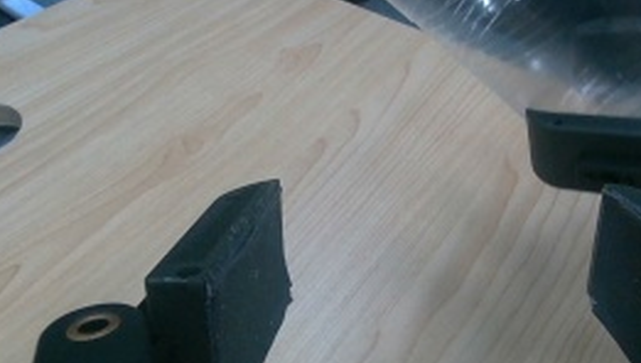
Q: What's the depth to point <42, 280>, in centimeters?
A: 25.9 cm
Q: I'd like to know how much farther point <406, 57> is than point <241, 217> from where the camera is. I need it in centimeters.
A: 28.4 cm
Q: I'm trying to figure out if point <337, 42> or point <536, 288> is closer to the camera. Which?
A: point <536, 288>
